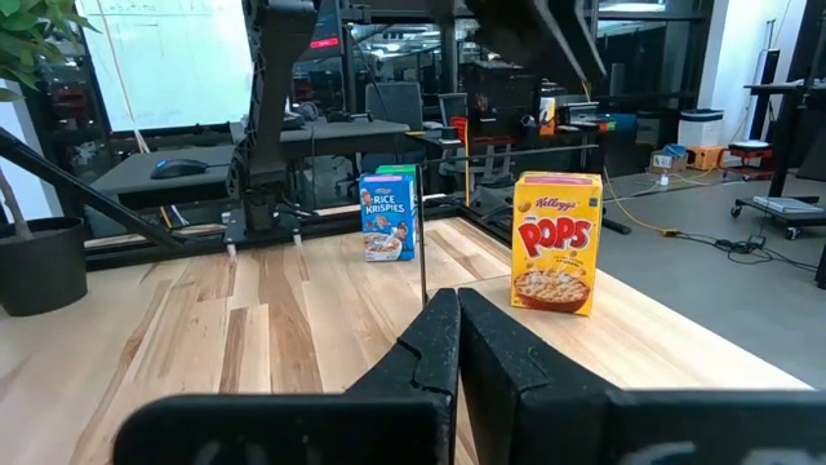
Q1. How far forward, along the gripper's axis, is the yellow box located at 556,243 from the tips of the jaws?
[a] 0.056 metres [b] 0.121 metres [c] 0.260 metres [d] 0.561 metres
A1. c

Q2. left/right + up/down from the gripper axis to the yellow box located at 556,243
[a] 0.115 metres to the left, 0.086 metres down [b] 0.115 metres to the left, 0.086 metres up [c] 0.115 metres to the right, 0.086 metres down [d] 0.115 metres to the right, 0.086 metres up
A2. c

